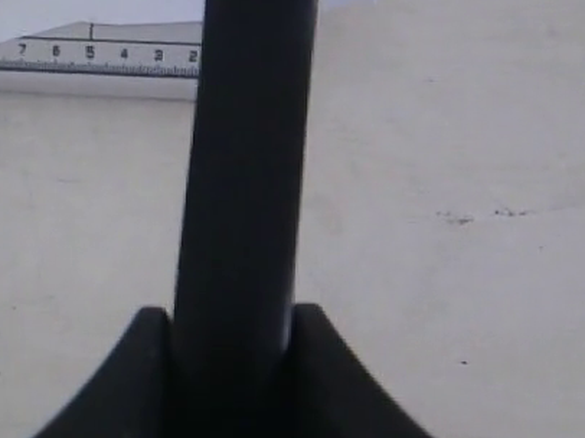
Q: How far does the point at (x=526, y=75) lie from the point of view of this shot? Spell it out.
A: nine inches
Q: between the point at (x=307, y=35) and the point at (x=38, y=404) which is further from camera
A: the point at (x=38, y=404)
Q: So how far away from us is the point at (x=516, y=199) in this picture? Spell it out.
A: nine inches
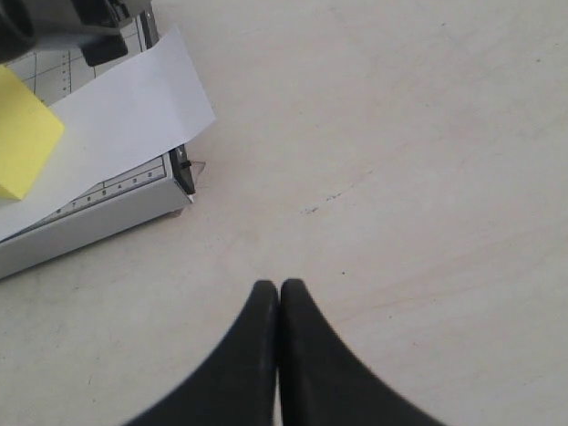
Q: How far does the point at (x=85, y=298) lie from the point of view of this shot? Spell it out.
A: eleven inches
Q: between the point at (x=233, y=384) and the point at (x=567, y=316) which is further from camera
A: the point at (x=567, y=316)
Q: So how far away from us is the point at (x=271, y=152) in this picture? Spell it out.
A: twelve inches
